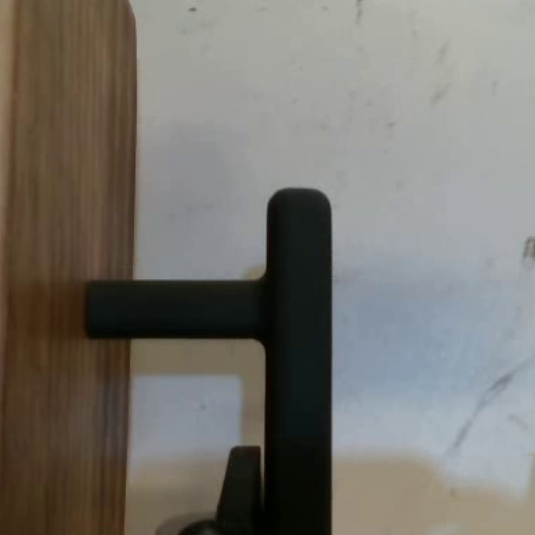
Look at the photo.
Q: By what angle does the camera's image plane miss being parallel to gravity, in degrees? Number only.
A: 78
